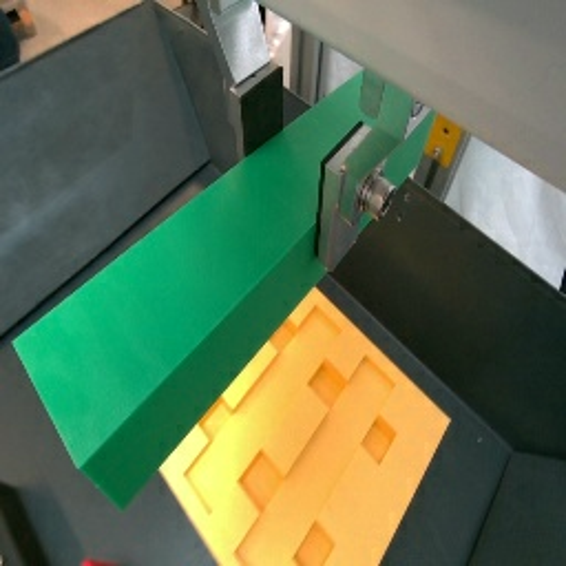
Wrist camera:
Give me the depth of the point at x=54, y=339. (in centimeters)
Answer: About 9.5 centimeters
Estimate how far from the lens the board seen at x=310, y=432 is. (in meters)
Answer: About 0.351 meters
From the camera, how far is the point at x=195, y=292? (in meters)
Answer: About 0.104 meters
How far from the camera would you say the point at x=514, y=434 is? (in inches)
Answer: About 15.3 inches
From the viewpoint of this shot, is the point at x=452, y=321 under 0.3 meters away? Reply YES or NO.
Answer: NO
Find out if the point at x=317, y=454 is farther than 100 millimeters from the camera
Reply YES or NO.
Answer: YES
